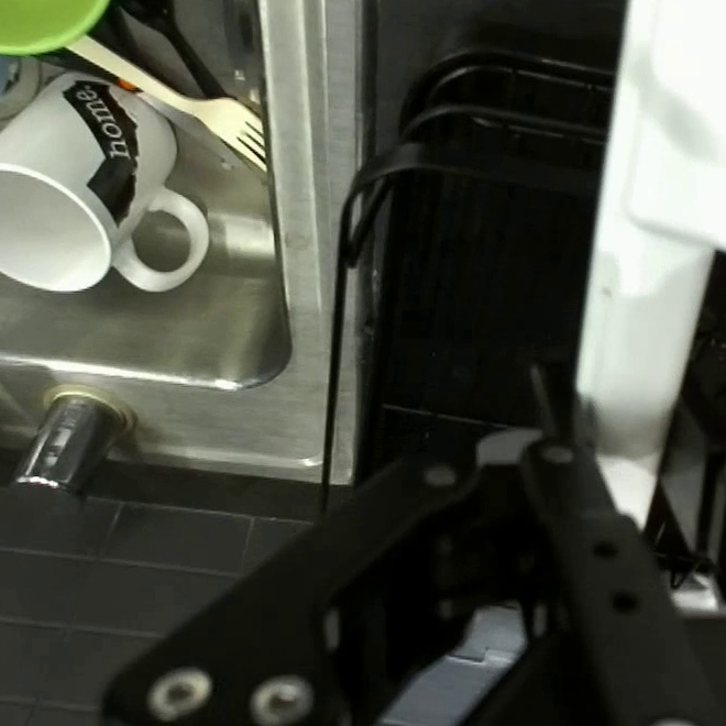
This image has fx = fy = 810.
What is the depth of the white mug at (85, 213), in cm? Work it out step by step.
Real size ≈ 12.4 cm
Endpoints: (19, 280), (171, 129)
Size in the image = √((171 - 19)² + (280 - 129)²) = 214 px
Depth = focal length · real size / size in the image = 810 · 12.4 / 214 = 46.9 cm
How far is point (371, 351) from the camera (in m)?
0.380
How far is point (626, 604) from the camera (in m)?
0.086
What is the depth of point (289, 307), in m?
0.426
